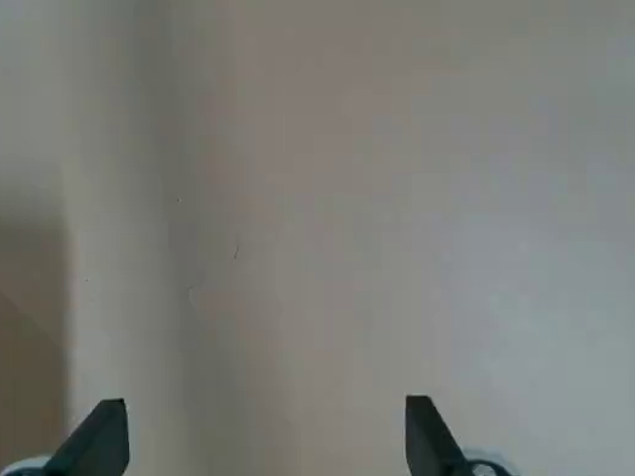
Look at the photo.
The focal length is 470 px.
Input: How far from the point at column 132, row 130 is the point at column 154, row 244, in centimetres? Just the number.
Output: 14.3
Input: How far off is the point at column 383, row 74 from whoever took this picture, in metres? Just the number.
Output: 0.586
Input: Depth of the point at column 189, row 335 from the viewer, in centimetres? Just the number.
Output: 59.9
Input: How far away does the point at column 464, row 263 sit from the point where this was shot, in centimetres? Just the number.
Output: 61.3
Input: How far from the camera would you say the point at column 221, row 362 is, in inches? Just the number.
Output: 23.8
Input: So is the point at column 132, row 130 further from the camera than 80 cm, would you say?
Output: No
